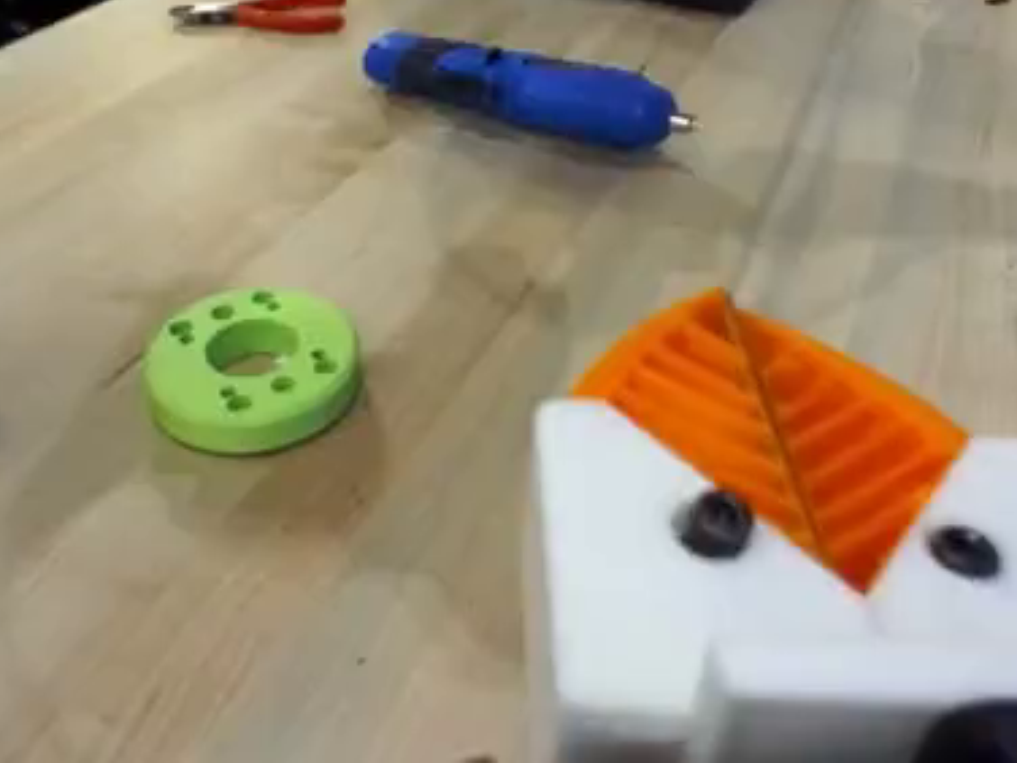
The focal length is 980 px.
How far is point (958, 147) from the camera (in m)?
0.61
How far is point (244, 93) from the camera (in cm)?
65.4
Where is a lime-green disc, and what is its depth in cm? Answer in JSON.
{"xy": [255, 353], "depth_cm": 43.2}
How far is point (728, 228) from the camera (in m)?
0.53
